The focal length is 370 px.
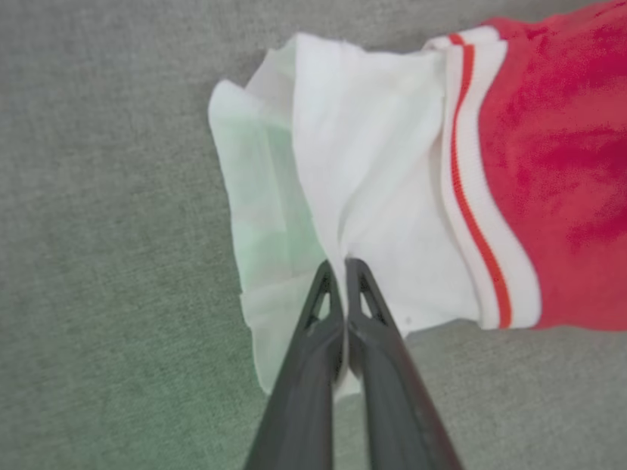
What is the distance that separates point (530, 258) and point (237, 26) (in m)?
0.132

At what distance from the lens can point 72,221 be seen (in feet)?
0.413

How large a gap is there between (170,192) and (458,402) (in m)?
0.132

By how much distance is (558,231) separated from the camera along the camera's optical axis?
12.0cm

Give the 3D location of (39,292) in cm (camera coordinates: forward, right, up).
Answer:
(12.4, -8.6, -1.8)

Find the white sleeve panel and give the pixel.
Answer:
(377,179)

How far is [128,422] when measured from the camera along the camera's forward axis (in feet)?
0.417

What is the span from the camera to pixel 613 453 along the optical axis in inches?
6.33

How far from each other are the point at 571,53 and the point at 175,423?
0.190 meters

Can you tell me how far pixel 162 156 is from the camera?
130mm

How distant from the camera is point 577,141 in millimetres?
127

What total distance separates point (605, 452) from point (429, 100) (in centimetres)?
17.7

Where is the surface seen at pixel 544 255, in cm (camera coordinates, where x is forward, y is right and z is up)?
(11.8, 7.6, -0.7)

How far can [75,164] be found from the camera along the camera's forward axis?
0.126m

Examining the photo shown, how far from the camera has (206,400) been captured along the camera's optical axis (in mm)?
130
